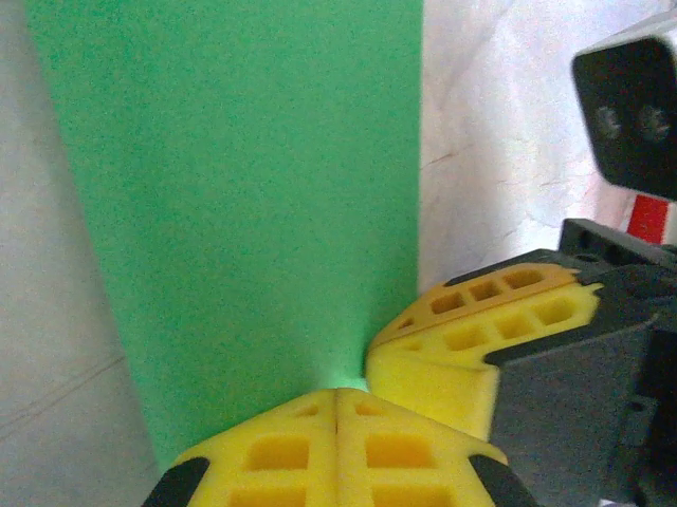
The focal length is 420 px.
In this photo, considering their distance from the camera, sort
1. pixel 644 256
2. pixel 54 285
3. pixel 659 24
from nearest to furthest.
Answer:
pixel 54 285
pixel 659 24
pixel 644 256

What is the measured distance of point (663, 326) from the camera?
94mm

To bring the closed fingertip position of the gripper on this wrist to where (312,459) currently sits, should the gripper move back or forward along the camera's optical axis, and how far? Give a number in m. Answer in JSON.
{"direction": "back", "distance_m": 0.029}

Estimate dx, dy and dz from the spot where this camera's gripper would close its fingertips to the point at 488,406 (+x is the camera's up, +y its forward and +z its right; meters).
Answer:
(0.000, 0.004, 0.036)

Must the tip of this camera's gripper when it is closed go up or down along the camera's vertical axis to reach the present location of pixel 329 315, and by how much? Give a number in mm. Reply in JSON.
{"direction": "up", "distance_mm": 20}

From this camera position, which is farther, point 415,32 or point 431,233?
point 431,233

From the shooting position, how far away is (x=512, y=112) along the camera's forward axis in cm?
15.7

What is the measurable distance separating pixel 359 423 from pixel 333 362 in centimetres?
4.0

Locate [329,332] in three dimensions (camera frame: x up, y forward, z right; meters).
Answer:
(-0.020, 0.109, -0.001)

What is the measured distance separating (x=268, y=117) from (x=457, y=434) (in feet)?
0.221

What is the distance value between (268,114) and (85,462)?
71 millimetres

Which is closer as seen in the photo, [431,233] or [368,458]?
[368,458]

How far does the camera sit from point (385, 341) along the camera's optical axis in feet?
0.394

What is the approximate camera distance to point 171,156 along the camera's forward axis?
0.069m

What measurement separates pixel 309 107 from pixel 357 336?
6.4 centimetres

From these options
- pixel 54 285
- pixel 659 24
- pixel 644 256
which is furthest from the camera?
pixel 644 256

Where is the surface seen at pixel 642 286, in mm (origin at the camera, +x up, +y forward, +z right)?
(-8, 103, 78)

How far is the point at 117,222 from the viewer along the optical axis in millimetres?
65

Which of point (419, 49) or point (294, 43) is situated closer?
point (294, 43)

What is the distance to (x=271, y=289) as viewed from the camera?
3.60 inches

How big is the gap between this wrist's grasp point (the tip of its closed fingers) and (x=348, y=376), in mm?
28

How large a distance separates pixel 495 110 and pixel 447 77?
0.117ft

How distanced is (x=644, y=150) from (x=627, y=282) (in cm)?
3.5

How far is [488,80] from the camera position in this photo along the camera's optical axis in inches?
5.45

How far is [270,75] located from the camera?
0.258 feet

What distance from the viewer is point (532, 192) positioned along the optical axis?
0.629ft

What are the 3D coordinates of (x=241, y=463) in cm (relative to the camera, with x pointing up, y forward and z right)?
(-3.3, 6.4, -1.4)
